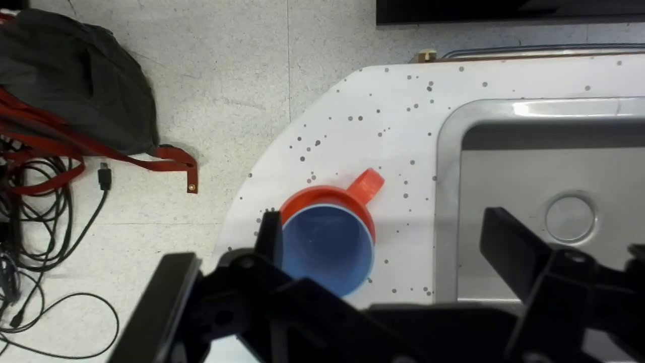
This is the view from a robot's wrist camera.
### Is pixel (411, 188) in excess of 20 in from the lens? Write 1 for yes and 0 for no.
0

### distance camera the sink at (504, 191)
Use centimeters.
around 29.0 cm

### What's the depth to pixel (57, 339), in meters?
around 0.878 m

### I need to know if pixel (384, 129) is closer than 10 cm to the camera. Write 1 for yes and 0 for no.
0

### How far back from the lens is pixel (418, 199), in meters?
around 0.248 m

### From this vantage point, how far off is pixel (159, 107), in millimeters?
around 808 mm

